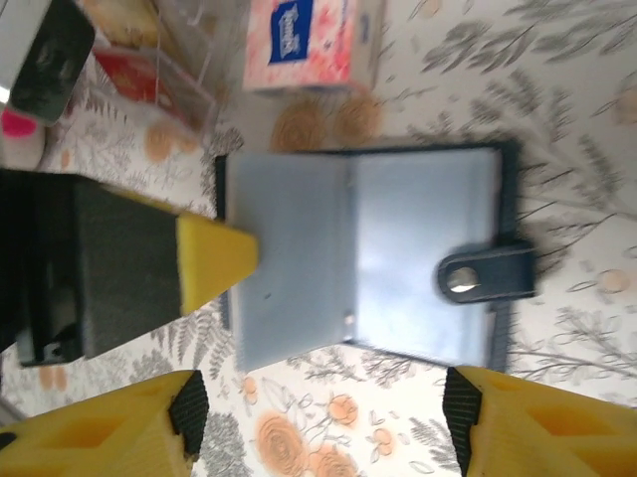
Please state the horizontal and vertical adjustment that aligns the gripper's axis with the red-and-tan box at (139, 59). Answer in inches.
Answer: 4.6 in to the left; 2.8 in up
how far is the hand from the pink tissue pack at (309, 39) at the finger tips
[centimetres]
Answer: 17.1 cm
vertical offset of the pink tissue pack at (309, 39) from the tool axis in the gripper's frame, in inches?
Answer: 3.2 in up
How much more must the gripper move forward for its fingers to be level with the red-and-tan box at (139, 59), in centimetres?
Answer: 20.3 cm
